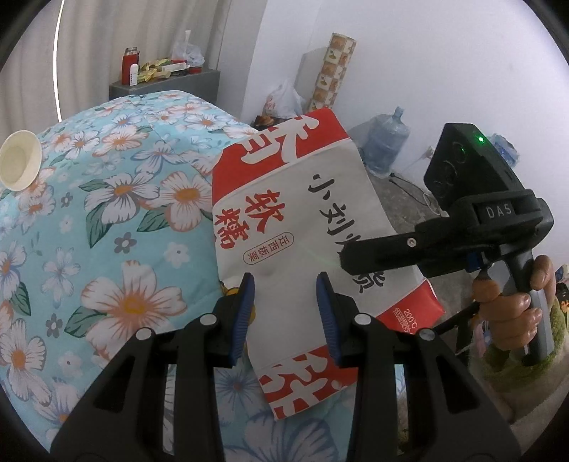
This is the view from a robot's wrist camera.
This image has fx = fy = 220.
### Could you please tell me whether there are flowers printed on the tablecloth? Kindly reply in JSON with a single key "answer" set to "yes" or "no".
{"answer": "yes"}

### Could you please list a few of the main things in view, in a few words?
Printed bag, tablecloth, black gripper, hand, water jug

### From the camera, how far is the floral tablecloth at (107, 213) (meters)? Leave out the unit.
0.130

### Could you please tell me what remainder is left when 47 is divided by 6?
Dividing 47 by 6 leaves a remainder of 5.

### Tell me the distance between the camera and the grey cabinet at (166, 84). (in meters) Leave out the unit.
0.711

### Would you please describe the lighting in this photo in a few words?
Bright, fairly even indoor light

